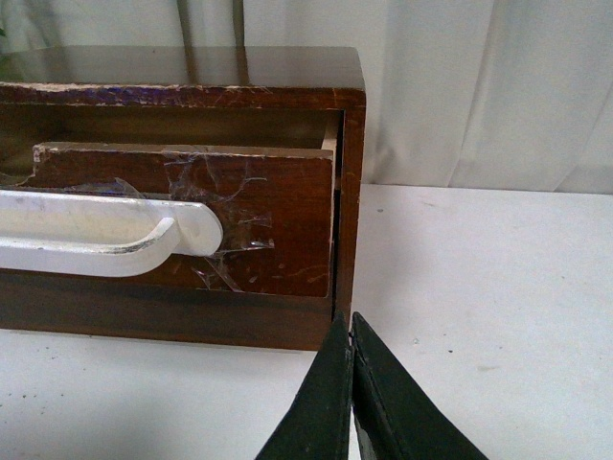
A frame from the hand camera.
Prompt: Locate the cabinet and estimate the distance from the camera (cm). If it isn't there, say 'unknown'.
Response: 350,191, 24.1 centimeters

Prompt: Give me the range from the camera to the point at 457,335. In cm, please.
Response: 34.4 centimeters.

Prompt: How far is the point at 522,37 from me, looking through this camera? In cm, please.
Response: 47.2 centimeters.

